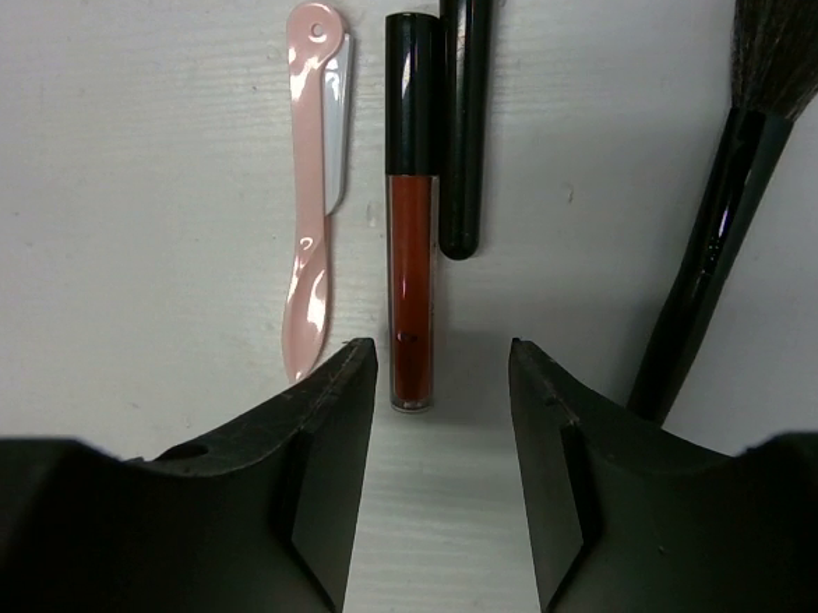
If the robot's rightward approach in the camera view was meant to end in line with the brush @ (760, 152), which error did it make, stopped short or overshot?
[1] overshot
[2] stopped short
2
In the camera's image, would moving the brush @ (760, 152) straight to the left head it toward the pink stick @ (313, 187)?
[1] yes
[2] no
1
